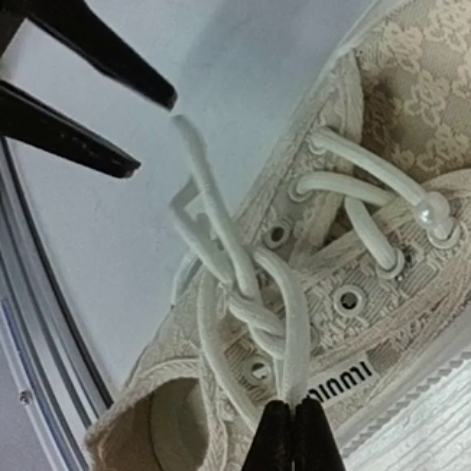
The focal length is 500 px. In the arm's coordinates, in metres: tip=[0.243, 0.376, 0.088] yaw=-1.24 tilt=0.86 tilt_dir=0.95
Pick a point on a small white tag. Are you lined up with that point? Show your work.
Small white tag: pixel (353, 374)
Spot straight below the gripper: (386, 376)
Offset right in the picture ≈ -0.007 m
Offset up in the picture ≈ 0.000 m
Picture right, in the arm's axes = (cos(yaw), sin(yaw)) = (cos(-1.24), sin(-1.24)) = (0.325, -0.946)
Picture up, in the arm's axes = (-sin(yaw), cos(yaw)) = (0.946, 0.325)
Move = offset right × picture right + offset up × picture up = -0.007 × (0.325, -0.946) + 0.000 × (0.946, 0.325) = (-0.002, 0.007) m
New position = tip + move = (0.243, 0.376) + (-0.002, 0.007) = (0.241, 0.383) m
Length of the move = √((-0.002)² + 0.007²) = 0.007 m
Lined up (within 0.02 m)? 0.007 < 0.02, so yes
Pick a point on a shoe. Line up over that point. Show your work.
Shoe: pixel (432, 182)
Spot straight below the gripper: (386, 376)
Offset right in the picture ≈ 0.015 m
Offset up in the picture ≈ 0.052 m
Picture right, in the arm's axes = (cos(yaw), sin(yaw)) = (cos(-1.24), sin(-1.24)) = (0.325, -0.946)
Picture up, in the arm's axes = (-sin(yaw), cos(yaw)) = (0.946, 0.325)
Move = offset right × picture right + offset up × picture up = 0.015 × (0.325, -0.946) + 0.052 × (0.946, 0.325) = (0.054, 0.003) m
New position = tip + move = (0.243, 0.376) + (0.054, 0.003) = (0.297, 0.379) m
Length of the move = √(0.054² + 0.003²) = 0.054 m
Already lined up (within 0.02 m)? 0.054 ≥ 0.02, so no
